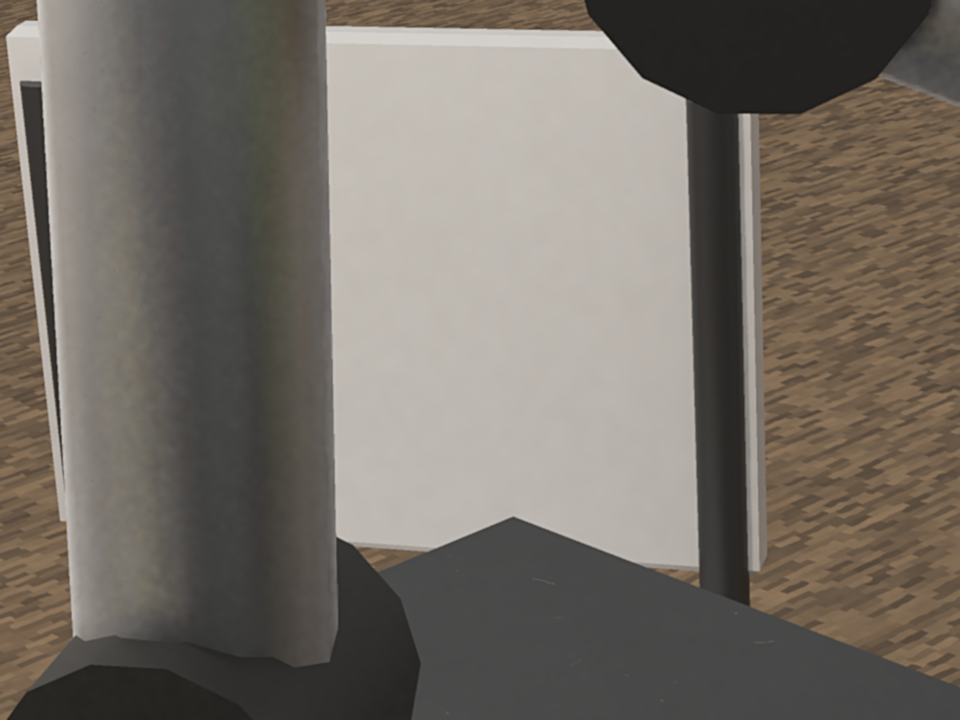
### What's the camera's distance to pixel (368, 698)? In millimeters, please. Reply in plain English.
I'd say 739 mm.

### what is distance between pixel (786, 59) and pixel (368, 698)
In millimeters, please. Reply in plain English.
About 201 mm.

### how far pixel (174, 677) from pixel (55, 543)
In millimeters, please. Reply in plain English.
2400 mm

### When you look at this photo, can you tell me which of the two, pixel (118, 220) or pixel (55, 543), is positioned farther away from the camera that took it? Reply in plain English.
Pixel (55, 543).

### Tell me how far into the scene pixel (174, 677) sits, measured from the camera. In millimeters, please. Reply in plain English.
About 687 mm.

